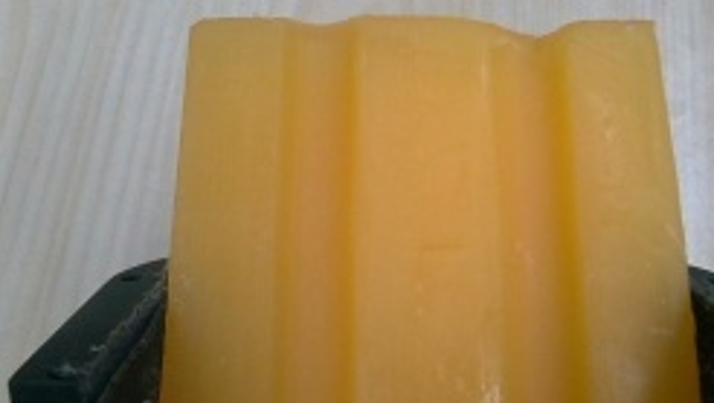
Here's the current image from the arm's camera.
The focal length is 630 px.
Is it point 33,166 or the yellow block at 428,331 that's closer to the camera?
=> the yellow block at 428,331
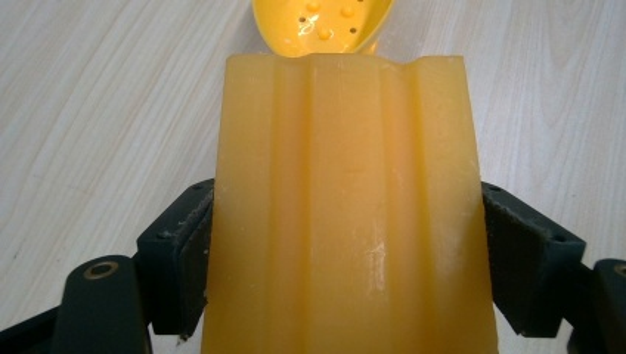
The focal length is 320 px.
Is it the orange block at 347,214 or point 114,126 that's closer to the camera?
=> the orange block at 347,214
